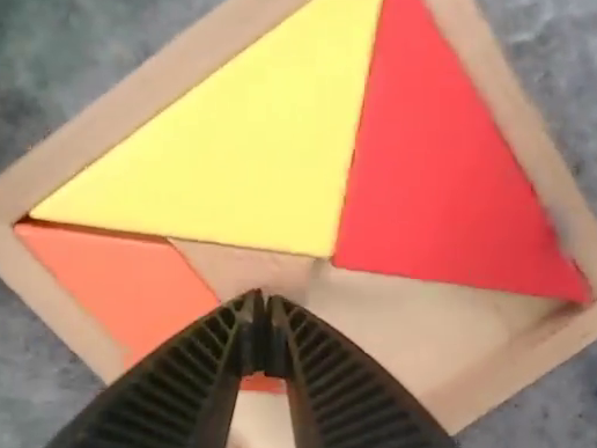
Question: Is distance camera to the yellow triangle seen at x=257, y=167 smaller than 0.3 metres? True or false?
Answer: true

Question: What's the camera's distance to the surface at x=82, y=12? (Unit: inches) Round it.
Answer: about 5 inches

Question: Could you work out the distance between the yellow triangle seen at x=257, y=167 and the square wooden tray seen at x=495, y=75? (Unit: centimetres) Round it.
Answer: about 6 centimetres

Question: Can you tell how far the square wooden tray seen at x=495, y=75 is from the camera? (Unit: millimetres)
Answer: about 132 millimetres

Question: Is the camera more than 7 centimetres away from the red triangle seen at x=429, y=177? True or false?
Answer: true

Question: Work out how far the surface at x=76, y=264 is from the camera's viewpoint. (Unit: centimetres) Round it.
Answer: about 13 centimetres

